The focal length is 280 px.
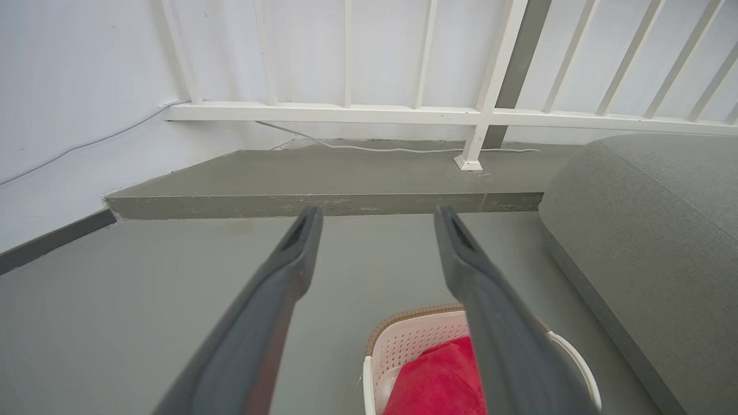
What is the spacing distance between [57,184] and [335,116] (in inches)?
26.08

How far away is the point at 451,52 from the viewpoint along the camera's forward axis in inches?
36.44

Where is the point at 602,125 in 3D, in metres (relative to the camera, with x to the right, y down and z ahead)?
(0.726, -0.224, 0.855)

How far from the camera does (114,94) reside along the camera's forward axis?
0.612 meters

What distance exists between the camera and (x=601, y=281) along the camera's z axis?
511 millimetres

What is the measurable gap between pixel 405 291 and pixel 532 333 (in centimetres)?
59.0

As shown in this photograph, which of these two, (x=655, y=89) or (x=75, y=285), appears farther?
(x=655, y=89)

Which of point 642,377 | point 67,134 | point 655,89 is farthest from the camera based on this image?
point 655,89

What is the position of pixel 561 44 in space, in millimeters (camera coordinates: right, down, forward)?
(621, -497, 889)

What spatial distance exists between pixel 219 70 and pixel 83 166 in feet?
1.308

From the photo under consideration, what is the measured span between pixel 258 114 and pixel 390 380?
0.671 m

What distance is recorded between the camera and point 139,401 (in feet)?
1.417

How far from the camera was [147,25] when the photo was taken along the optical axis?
59.9 centimetres

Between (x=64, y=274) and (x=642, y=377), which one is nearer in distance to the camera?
(x=642, y=377)

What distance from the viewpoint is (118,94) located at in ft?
2.030

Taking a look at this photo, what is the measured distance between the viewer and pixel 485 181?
2.801ft

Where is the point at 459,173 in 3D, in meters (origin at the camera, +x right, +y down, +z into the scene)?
(0.285, -0.076, 0.883)

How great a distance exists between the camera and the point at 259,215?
77.3 centimetres

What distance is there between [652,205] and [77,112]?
1103 millimetres

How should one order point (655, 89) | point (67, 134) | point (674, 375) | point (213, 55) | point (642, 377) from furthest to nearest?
point (655, 89), point (213, 55), point (67, 134), point (642, 377), point (674, 375)

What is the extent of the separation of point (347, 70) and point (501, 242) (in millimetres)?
604

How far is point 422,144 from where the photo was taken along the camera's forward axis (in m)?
1.027

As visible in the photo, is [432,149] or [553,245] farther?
[432,149]
